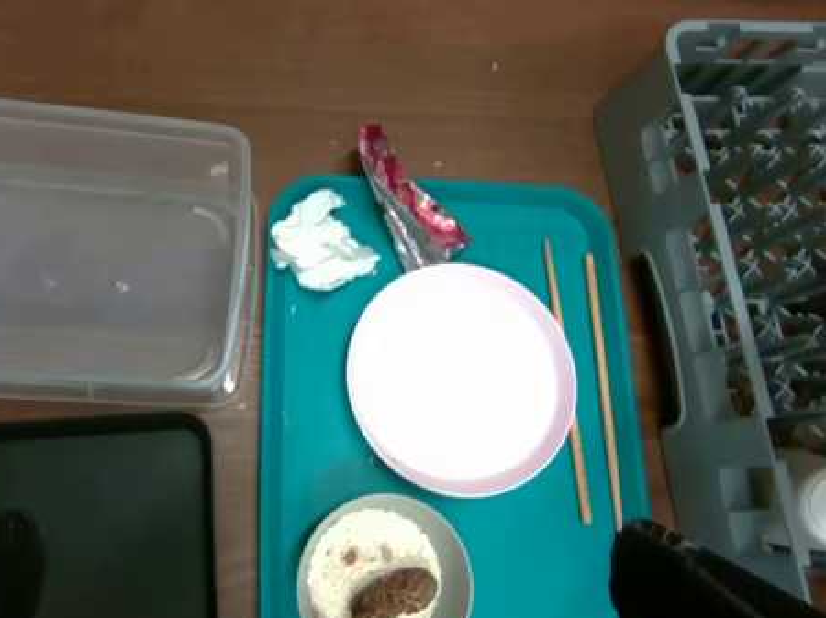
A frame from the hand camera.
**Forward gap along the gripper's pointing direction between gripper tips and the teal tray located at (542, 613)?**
24 cm forward.

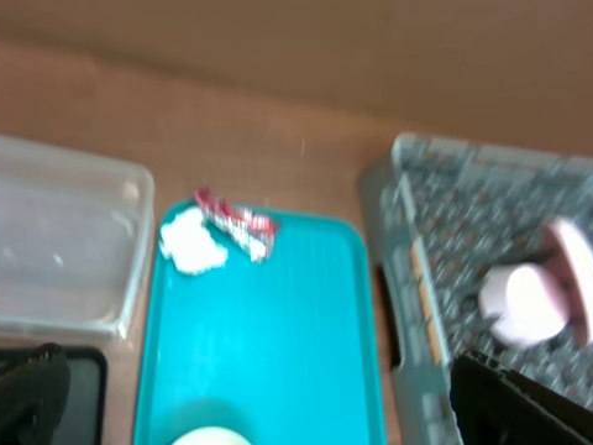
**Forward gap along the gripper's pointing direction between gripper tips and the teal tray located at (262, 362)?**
31 cm forward.

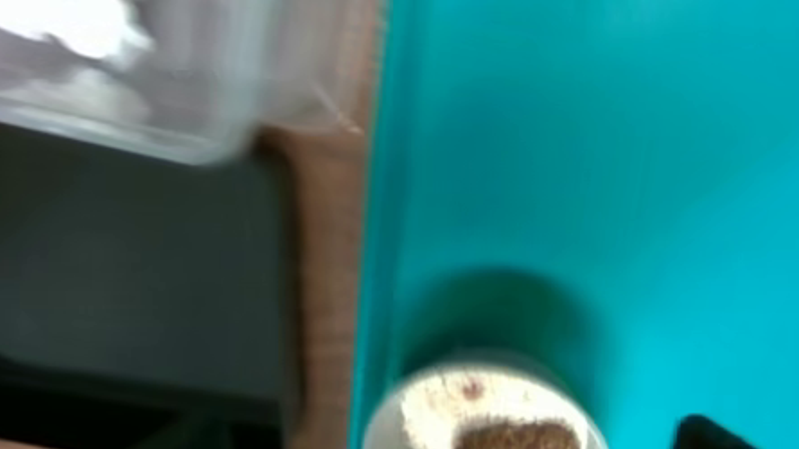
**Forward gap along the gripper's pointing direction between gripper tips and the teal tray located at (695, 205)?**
17 cm forward.

